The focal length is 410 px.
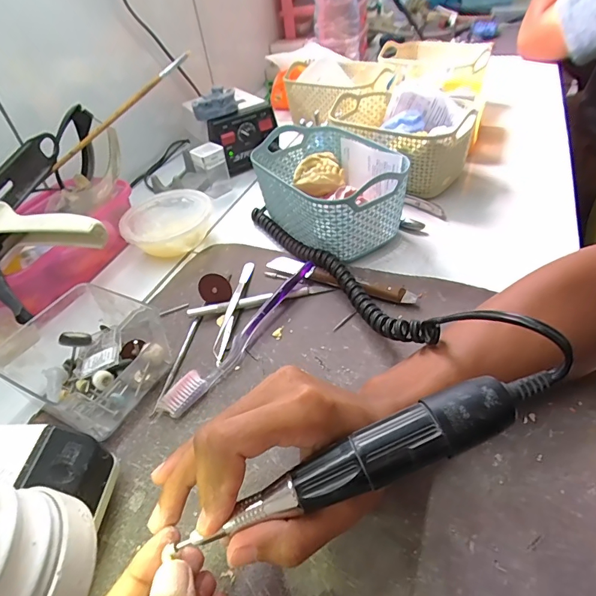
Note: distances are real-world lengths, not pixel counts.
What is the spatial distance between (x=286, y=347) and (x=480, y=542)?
192 millimetres

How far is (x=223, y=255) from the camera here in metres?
0.459

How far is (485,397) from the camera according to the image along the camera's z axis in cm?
18.6

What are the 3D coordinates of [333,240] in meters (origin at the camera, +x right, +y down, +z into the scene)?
(0.034, -0.056, 0.402)

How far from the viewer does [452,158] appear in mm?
469

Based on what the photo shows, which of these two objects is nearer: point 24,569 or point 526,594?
point 24,569

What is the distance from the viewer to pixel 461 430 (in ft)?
0.598

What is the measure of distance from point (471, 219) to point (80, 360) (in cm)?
42.4

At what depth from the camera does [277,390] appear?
0.689 ft

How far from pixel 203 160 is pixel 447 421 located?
0.455 m

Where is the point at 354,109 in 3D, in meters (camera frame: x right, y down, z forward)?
(0.076, -0.256, 0.560)

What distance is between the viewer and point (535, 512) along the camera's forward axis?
240 millimetres

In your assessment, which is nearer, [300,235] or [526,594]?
[526,594]

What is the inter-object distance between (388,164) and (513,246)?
0.195m

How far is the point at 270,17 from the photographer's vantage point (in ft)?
2.840

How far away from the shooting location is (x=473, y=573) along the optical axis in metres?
0.222

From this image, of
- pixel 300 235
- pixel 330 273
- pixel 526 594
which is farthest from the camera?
pixel 300 235

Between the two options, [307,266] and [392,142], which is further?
[392,142]

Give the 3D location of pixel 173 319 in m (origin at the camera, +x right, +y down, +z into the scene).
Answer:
(-0.118, 0.020, 0.393)

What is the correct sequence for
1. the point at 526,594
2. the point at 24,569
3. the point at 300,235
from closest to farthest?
the point at 24,569, the point at 526,594, the point at 300,235

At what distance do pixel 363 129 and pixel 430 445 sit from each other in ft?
1.298

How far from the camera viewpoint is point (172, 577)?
0.181 metres

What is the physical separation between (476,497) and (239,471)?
0.158 meters
